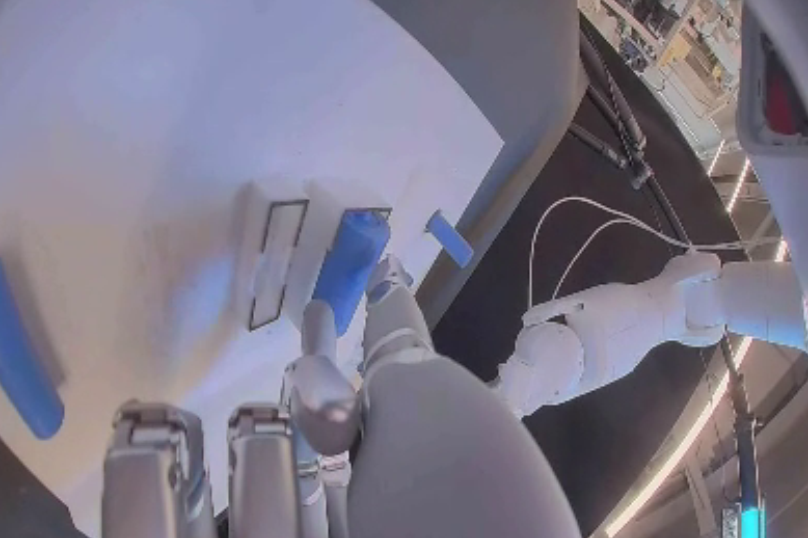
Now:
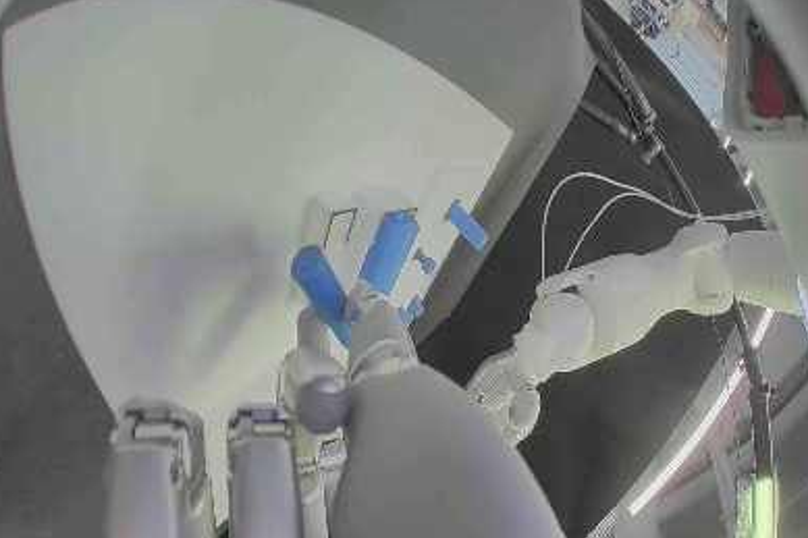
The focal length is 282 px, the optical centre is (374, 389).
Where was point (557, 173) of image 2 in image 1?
[546, 196]
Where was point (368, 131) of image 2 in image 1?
[327, 102]
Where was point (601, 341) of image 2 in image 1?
[590, 374]
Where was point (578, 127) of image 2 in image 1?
[567, 151]
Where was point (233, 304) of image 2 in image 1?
[147, 317]
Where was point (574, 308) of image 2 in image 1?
[562, 339]
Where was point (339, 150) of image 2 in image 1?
[285, 121]
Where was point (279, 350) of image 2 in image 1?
[219, 373]
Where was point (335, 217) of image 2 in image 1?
[276, 208]
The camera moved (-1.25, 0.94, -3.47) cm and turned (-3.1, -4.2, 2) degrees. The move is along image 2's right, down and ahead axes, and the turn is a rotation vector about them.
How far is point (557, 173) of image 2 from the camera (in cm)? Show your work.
In image 1: (546, 196)
Lens distortion: too large to triangulate
Depth by eye ≈ 51.7 cm
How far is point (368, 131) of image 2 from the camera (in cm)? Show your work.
In image 1: (327, 102)
Lens distortion: too large to triangulate
Depth by eye ≈ 11.8 cm
